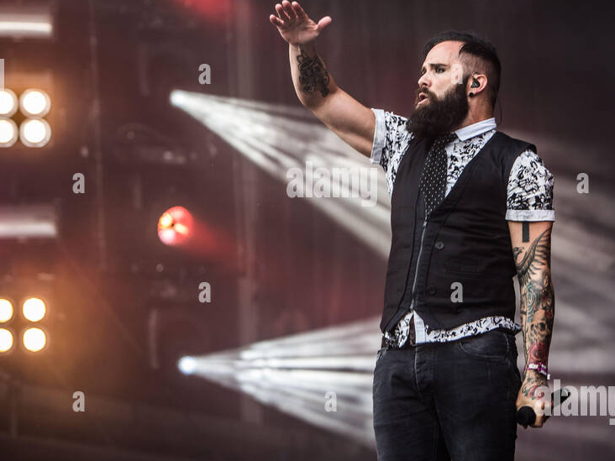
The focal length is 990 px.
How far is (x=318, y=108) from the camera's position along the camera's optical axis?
3.20 meters

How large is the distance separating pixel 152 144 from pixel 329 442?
1770mm

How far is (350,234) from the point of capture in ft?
17.7

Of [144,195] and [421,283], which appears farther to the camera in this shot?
[144,195]

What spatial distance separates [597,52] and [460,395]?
314cm

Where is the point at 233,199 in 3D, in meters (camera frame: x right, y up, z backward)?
(-0.38, 0.16, -5.08)

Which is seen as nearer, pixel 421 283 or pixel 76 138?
pixel 421 283

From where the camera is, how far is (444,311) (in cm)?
279

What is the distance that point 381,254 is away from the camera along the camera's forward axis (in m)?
5.38

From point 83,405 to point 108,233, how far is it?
857 mm

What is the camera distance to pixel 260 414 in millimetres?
5151

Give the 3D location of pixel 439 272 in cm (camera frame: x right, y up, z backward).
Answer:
(38, -12, -283)

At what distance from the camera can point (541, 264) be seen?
2815 millimetres

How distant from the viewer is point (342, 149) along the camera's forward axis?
5.04 m

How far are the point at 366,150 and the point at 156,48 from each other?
7.21ft

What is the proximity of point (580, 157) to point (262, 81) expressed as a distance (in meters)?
1.75

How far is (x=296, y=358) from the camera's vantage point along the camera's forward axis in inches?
204

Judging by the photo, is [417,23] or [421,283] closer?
[421,283]

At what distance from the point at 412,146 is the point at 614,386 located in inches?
103

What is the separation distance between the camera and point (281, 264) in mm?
5166

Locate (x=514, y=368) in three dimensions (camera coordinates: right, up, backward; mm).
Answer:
(581, -387, -2780)
